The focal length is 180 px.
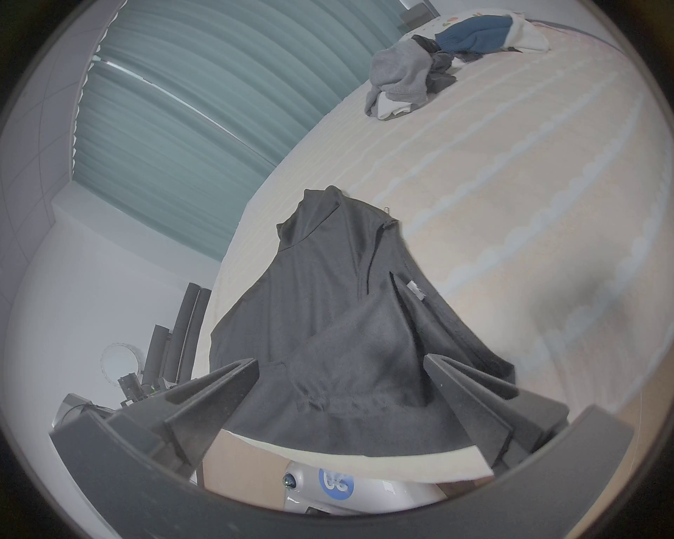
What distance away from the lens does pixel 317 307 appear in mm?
234

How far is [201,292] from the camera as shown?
6.493 feet

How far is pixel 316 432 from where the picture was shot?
147 mm

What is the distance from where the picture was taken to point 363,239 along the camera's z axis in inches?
8.88

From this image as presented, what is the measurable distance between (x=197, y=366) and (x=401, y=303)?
0.88 metres

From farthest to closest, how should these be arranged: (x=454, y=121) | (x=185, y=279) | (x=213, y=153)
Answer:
(x=185, y=279) → (x=213, y=153) → (x=454, y=121)

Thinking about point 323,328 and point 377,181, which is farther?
point 377,181

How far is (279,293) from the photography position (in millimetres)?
321

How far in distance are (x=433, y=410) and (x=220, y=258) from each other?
2.90m

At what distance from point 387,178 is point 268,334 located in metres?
0.32

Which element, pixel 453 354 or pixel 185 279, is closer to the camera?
pixel 453 354

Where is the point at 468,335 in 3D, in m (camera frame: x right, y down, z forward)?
(0.095, 0.047, 0.108)

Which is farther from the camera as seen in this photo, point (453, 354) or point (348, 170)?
point (348, 170)

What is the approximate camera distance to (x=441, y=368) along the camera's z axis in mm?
71

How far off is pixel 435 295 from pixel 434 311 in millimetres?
13

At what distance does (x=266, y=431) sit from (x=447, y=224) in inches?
13.45

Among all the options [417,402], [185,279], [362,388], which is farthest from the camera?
[185,279]

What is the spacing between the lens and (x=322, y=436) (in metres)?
0.14

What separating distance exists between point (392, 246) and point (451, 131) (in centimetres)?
20.3

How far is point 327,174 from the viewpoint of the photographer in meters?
0.42

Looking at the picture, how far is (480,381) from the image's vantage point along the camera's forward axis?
0.178 ft

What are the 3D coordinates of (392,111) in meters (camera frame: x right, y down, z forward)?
(0.121, -0.343, 0.305)

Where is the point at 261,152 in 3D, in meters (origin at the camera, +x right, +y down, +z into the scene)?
(-0.647, -1.011, 1.334)
